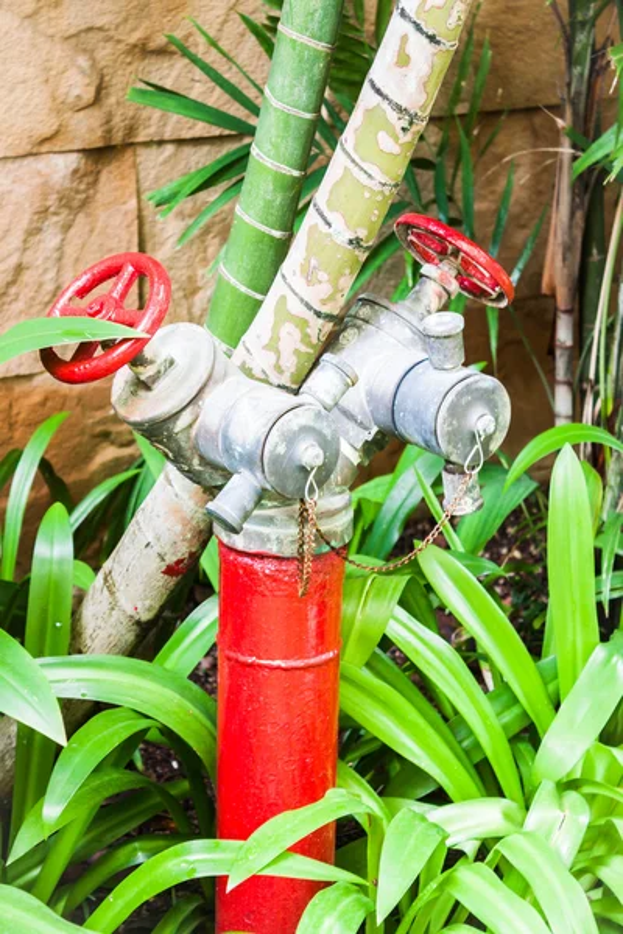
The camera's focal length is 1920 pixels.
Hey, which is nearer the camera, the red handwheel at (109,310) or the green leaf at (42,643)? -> red handwheel
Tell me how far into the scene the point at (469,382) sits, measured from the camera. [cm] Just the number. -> 173.5
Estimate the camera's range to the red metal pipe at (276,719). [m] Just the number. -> 1.847
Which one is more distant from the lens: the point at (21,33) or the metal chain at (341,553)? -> point at (21,33)
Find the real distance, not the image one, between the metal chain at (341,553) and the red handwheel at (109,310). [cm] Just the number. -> 32.8
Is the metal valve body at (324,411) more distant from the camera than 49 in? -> Yes
